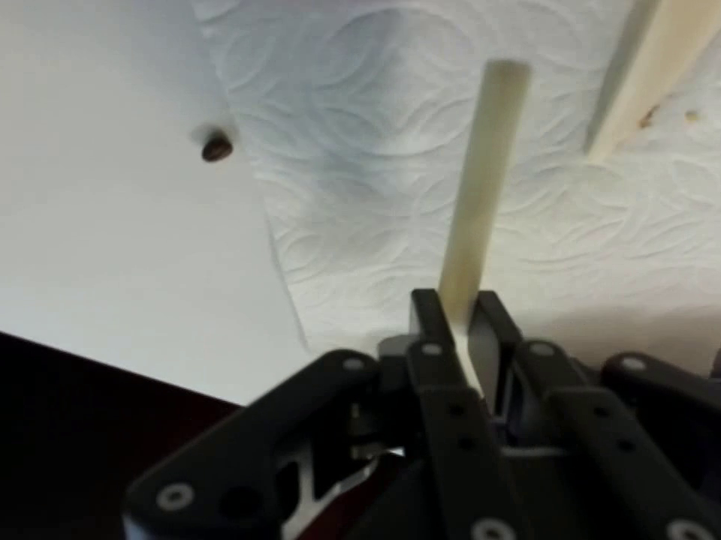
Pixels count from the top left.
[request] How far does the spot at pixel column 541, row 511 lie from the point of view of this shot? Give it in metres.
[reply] 0.083 meters
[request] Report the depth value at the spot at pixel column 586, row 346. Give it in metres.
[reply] 0.253 meters
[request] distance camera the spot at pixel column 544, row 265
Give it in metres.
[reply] 0.207 meters
